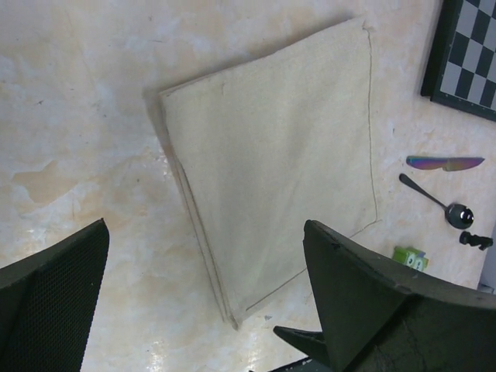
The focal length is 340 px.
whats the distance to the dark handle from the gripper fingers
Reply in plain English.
Measured at the fingertips, my distance to the dark handle is 0.42 meters.
